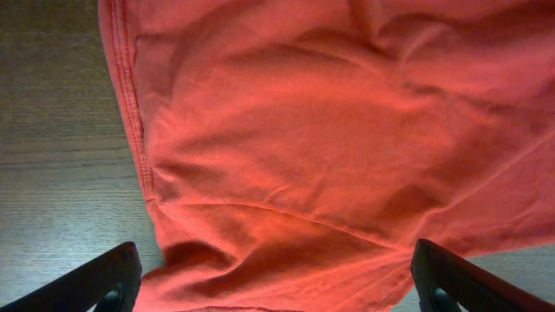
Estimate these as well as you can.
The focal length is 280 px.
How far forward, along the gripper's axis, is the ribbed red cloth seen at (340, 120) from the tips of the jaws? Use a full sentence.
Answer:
For the fingertips to be even with the ribbed red cloth seen at (340, 120), the arm must advance 115 millimetres.
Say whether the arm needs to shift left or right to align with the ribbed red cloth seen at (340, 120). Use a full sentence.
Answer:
With respect to the fingers, the ribbed red cloth seen at (340, 120) is located on the right.
